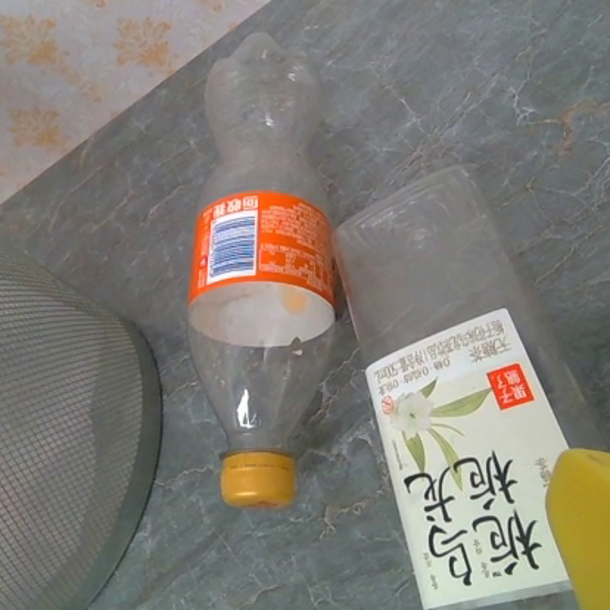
In the photo, the white-label bottle at (464,426) is found to the right of the gripper.
The Euclidean distance from the gripper fingertips to the orange-label bottle at (263,308) is 16 cm.
Along the tool axis, the white-label bottle at (464,426) sits beyond the tool tip by 7 cm.
